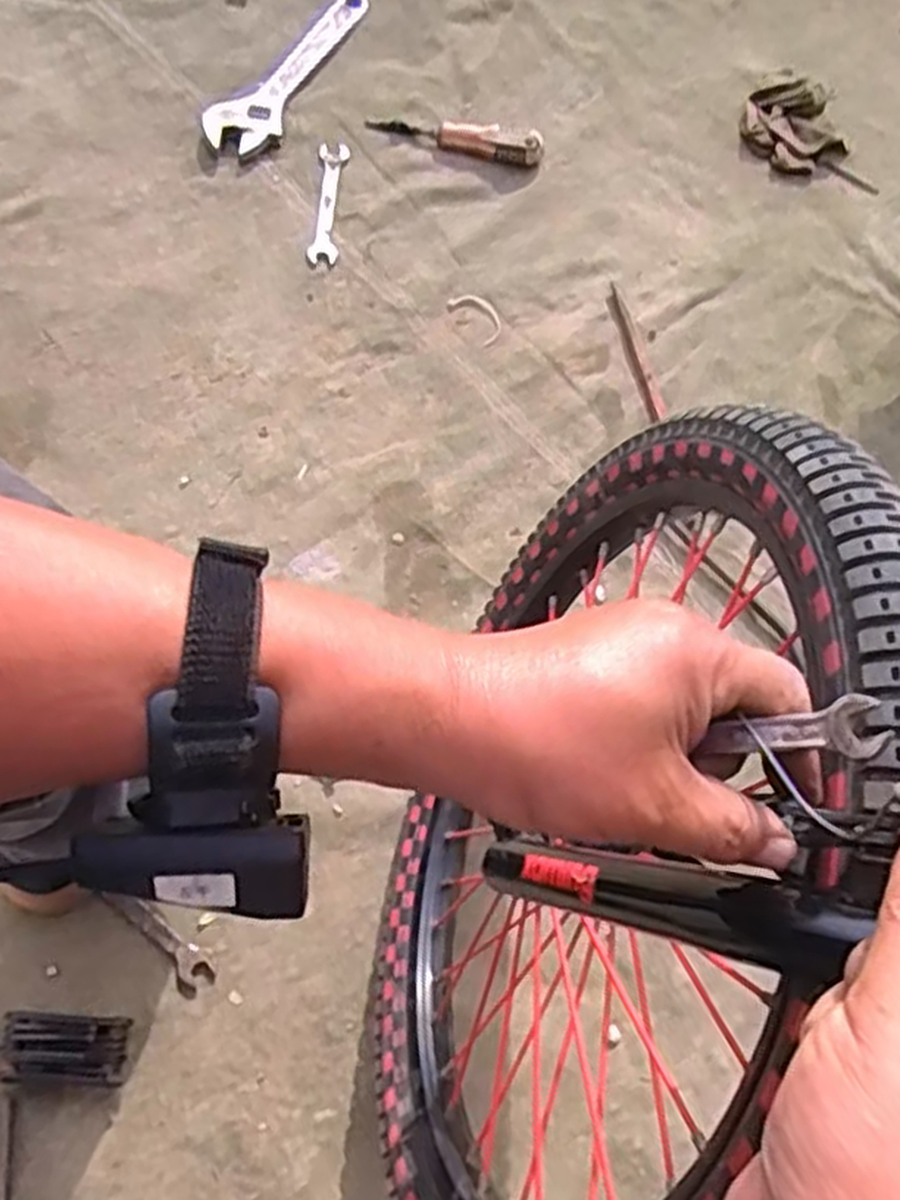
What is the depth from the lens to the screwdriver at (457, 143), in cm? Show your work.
Edges: (364, 124), (544, 152)
Actual size across the line of sight ≈ 18.9 cm
Size in the image = sqrt((544 - 364)^2 + (152 - 124)^2) = 182 px
Focal length ≈ 960 px
Depth = focal length * actual size / size in the image = 960 * 18.9 / 182 = 99.7 cm
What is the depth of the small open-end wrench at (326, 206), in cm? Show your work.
Edges: (339, 143), (324, 265)
Actual size across the line of sight ≈ 12.4 cm
Size in the image = sqrt((339 - 324)^2 + (265 - 143)^2) = 123 px
Depth = focal length * actual size / size in the image = 960 * 12.4 / 123 = 96.8 cm
